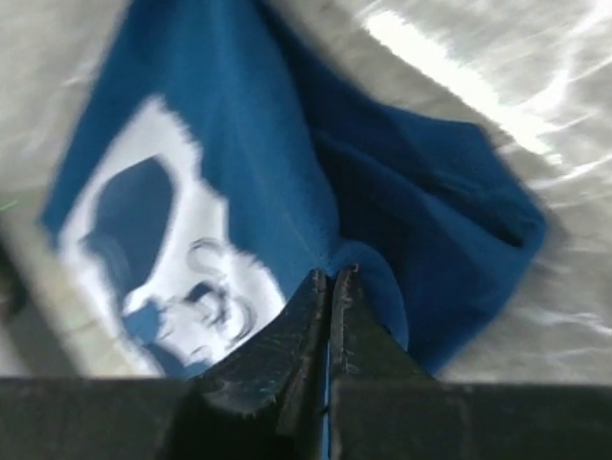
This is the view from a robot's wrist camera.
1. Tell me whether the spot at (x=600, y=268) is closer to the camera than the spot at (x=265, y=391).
No.
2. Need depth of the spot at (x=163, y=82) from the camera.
262 mm.
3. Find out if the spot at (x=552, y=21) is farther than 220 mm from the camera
No.
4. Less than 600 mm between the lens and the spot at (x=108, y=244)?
Yes.
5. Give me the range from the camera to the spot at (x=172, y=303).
265 mm.
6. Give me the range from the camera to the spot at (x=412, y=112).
192 mm.
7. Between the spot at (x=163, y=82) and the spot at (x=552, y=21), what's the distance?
176 mm.
